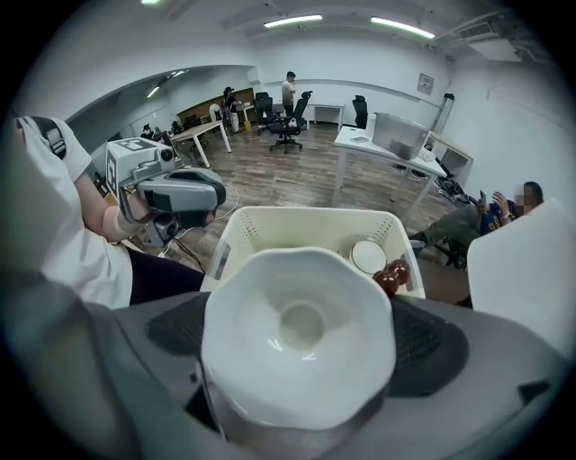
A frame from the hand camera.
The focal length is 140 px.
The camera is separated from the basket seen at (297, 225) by 311 mm.
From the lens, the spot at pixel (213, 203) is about 124 mm away.
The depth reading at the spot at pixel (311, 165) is 2101 mm.
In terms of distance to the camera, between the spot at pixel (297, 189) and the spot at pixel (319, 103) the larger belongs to the spot at pixel (319, 103).
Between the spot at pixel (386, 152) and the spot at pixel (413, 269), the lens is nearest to the spot at pixel (413, 269).
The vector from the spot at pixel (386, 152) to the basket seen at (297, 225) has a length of 968 mm.
